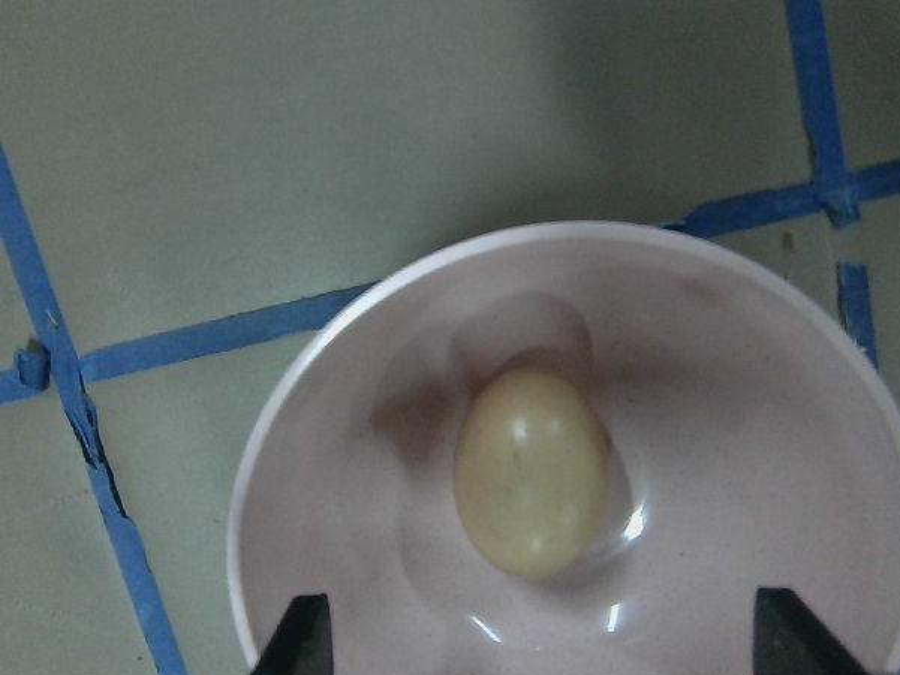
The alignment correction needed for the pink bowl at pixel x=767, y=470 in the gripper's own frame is 2.5 inches to the right and 1.0 inches up.
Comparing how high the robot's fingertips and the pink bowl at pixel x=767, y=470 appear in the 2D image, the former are lower.
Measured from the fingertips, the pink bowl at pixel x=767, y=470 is 2.9 inches away.
